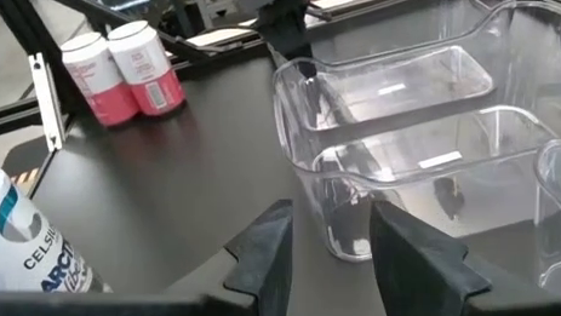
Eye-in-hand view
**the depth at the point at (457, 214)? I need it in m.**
0.283 m

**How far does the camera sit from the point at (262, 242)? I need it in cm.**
7.7 cm

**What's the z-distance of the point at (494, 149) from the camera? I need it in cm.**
35.9 cm

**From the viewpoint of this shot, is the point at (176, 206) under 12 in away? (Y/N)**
N

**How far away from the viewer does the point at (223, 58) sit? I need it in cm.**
66.1 cm

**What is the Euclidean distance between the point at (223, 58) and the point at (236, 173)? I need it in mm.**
302 mm

